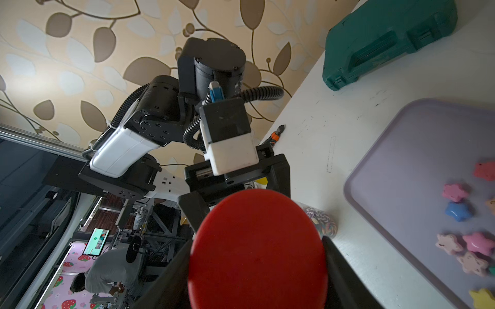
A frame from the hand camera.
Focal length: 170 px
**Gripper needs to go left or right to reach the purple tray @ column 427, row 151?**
right

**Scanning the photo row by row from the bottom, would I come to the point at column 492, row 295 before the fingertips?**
yes

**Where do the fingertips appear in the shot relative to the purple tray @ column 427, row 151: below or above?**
below

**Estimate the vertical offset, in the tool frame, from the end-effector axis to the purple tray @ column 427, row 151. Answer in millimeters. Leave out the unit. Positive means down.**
38

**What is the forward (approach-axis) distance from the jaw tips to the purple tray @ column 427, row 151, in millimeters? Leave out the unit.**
189

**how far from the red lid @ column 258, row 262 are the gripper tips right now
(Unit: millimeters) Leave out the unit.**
13

